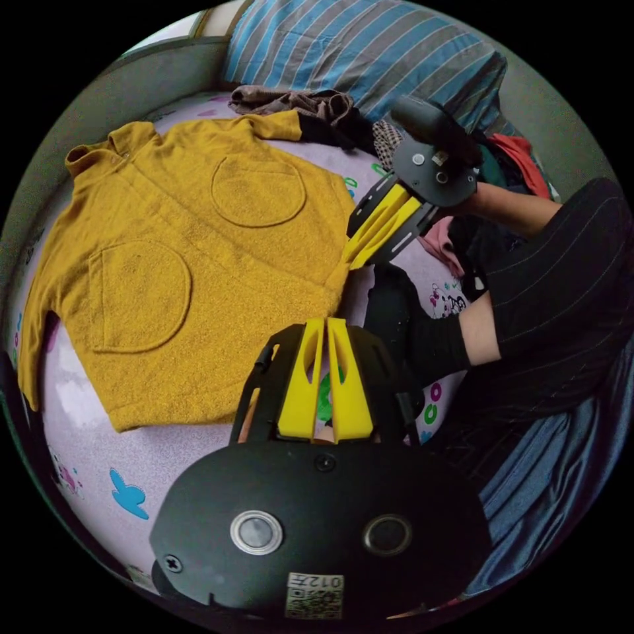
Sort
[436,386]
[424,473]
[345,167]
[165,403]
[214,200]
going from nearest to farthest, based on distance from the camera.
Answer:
[424,473] < [165,403] < [214,200] < [436,386] < [345,167]

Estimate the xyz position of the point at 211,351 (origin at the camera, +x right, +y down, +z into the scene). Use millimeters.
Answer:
(-152, 39, 234)

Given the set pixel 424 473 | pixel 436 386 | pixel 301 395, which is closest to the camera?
pixel 424 473

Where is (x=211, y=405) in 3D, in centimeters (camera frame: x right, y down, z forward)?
(-14.6, 11.2, 21.2)

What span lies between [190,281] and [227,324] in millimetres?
90

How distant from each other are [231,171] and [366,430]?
0.50m

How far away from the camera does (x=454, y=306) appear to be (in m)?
0.46

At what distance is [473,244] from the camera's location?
1.340ft

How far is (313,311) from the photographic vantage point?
0.29 meters

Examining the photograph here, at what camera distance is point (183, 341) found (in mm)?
221

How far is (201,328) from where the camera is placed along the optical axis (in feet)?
0.77

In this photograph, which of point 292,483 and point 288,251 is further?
point 288,251

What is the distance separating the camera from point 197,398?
0.685 ft

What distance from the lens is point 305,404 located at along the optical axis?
0.07 metres

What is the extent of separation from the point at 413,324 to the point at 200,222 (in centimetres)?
40.0

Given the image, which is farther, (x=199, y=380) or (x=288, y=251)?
(x=288, y=251)

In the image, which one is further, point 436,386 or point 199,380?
point 436,386

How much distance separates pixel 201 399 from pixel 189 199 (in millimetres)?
361

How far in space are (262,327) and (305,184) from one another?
335 mm

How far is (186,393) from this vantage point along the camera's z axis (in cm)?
20.5

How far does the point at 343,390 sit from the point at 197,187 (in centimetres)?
44.6

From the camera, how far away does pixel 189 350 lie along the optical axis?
223mm

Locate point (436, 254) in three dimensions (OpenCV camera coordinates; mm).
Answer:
(355, -207, 473)
